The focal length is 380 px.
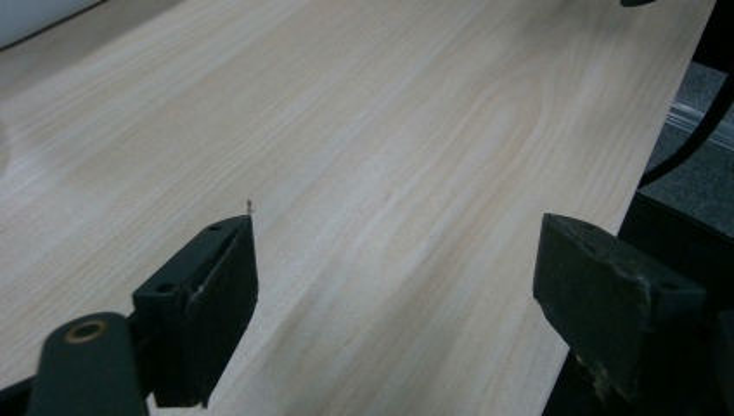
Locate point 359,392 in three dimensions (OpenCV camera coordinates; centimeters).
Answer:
(-0.2, 5.6, 11.2)

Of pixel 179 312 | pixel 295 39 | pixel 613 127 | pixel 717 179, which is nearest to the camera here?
pixel 179 312

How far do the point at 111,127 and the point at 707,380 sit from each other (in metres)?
0.201

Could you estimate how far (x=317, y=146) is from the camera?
0.160 metres

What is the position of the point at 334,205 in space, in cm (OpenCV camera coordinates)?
(-1.2, -0.1, 14.6)

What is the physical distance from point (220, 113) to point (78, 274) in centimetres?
8.3

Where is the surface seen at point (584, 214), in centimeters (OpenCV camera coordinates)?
(8.8, 0.3, 15.0)

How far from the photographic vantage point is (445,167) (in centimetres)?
15.8

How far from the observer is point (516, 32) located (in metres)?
0.209

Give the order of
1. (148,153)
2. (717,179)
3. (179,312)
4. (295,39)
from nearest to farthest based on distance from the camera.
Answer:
(179,312)
(148,153)
(295,39)
(717,179)

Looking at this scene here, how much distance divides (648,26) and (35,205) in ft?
1.043

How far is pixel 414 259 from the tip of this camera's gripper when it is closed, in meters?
0.027

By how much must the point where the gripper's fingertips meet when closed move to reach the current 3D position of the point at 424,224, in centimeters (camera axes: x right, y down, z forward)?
(1.2, 0.0, 3.1)

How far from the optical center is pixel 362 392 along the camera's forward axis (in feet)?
0.369

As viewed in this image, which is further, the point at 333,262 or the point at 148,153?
the point at 148,153

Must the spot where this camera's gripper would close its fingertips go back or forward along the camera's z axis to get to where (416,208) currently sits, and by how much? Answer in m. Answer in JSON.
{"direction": "forward", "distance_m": 0.034}

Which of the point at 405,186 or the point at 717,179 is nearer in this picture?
the point at 405,186

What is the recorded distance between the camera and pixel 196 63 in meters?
0.183

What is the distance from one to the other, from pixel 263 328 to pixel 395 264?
4.9 centimetres

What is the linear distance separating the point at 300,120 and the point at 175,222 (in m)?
0.067

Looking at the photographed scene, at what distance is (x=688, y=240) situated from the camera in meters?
0.252

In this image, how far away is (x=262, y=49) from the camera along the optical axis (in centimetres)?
19.1

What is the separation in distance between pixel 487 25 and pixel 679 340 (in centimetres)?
19.6

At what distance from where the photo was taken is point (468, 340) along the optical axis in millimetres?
122

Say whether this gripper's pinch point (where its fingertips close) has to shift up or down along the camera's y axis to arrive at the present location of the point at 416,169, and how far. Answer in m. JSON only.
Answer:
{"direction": "up", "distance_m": 0.023}

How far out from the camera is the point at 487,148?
165 mm

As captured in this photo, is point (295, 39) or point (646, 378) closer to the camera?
point (646, 378)
